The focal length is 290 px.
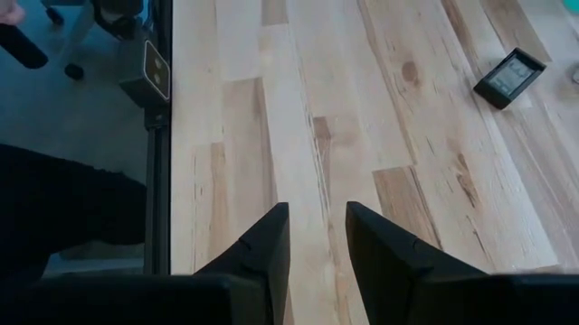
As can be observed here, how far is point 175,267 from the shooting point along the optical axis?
0.24m

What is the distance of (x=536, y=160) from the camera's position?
0.885 ft

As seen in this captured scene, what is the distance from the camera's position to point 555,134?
0.914 ft

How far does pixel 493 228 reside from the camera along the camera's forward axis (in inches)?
9.74

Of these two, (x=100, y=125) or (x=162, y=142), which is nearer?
(x=162, y=142)

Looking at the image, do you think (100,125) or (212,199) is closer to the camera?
(212,199)

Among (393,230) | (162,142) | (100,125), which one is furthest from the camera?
(100,125)

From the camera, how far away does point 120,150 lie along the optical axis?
116.4cm

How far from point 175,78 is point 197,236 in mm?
170

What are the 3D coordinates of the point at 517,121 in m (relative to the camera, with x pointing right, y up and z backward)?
(0.217, 0.040, -0.284)

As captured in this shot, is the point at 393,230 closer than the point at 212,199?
Yes

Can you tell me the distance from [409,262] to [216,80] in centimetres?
28.8

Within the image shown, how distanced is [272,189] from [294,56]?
15.0 cm

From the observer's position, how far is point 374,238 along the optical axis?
0.251 feet

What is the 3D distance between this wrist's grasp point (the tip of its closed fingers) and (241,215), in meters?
0.16

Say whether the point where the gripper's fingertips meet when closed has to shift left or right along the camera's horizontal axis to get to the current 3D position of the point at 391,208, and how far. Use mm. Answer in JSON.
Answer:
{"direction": "right", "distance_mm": 73}

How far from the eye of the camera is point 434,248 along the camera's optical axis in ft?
0.22

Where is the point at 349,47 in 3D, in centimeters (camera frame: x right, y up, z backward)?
(5.9, 12.6, -32.0)

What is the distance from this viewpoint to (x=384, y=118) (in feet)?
0.94

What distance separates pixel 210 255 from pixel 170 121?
0.14m

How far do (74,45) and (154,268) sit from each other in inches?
62.27

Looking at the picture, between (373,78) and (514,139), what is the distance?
0.15 meters

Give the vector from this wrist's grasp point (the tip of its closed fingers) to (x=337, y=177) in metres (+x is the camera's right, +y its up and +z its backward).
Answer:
(0.028, 0.005, -0.157)

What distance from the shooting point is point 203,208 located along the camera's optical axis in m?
0.26

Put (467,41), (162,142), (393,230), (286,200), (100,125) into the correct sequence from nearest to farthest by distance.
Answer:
(393,230)
(286,200)
(162,142)
(467,41)
(100,125)

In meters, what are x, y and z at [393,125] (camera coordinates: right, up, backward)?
(0.096, 0.037, -0.285)

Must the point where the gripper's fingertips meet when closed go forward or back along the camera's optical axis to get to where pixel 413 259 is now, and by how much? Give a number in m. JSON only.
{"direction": "back", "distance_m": 0.045}
